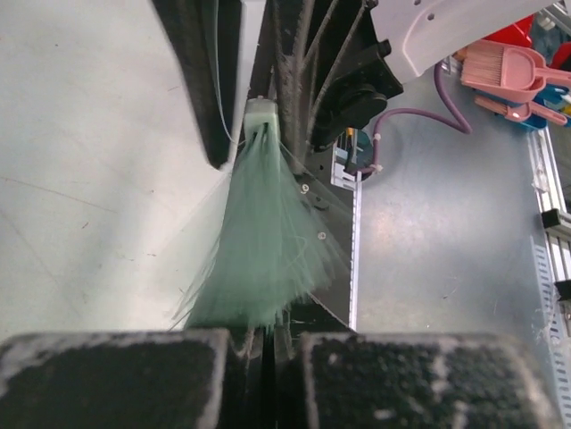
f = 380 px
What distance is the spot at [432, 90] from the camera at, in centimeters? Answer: 62.3 cm.
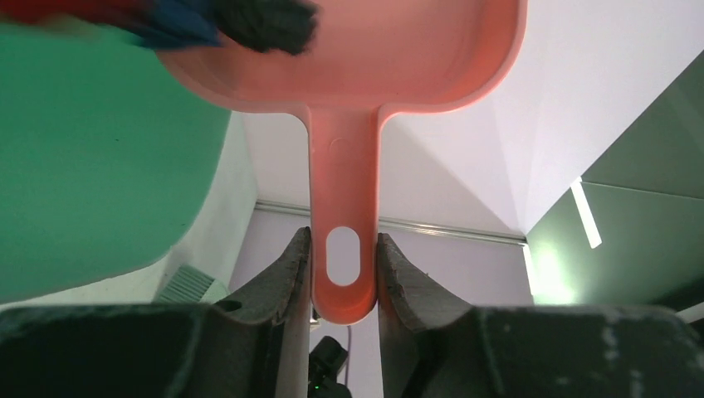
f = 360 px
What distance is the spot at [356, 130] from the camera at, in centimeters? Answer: 13.0 cm.
